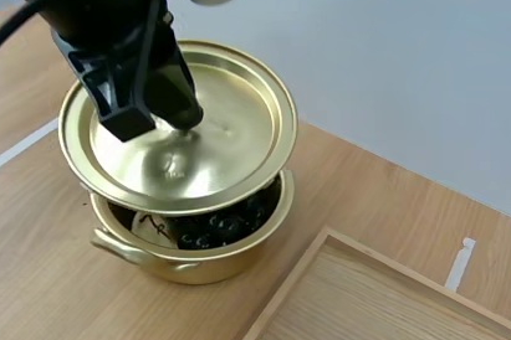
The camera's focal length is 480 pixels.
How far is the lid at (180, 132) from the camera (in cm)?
35.8
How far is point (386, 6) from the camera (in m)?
0.43
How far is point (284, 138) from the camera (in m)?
0.36
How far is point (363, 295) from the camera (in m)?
0.43
